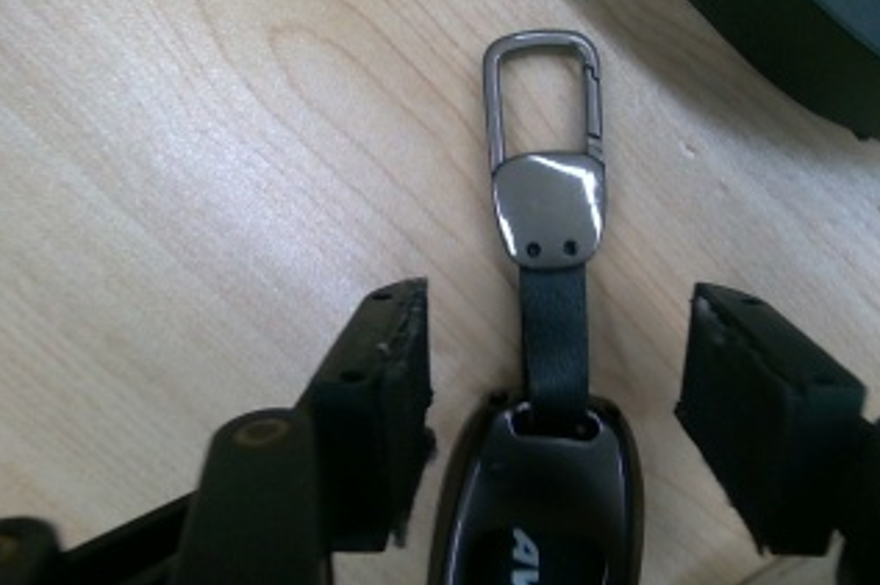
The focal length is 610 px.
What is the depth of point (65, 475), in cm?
12.8
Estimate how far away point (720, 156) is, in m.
0.115
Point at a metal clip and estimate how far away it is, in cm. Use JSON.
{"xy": [548, 184], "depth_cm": 10.7}
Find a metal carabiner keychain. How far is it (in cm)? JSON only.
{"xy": [537, 542], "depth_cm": 11.0}
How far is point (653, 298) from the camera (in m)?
0.121
